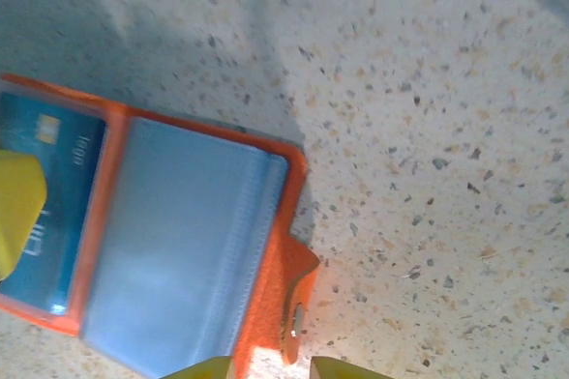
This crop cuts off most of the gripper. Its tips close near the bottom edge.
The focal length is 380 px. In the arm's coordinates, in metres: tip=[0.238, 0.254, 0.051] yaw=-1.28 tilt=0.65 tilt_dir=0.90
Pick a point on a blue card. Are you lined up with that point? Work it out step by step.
Blue card: at (64, 137)
Where the gripper would land if it went straight down: (318, 342)
Offset right in the image ~ -0.101 m
Offset up in the image ~ 0.080 m
Image right, in the arm's axes = (cos(yaw), sin(yaw)) = (cos(-1.28), sin(-1.28)) = (0.287, -0.958)
Image up, in the arm's axes = (-sin(yaw), cos(yaw)) = (0.958, 0.287)
Move = offset right * image right + offset up * image up = -0.101 * (0.287, -0.958) + 0.080 * (0.958, 0.287) = (0.048, 0.120) m
Goal = tip + move = (0.238, 0.254) + (0.048, 0.120) = (0.286, 0.374) m
Length of the move = sqrt(0.048**2 + 0.120**2) = 0.129 m
Lined up (within 0.02 m)? 0.129 >= 0.02, so no
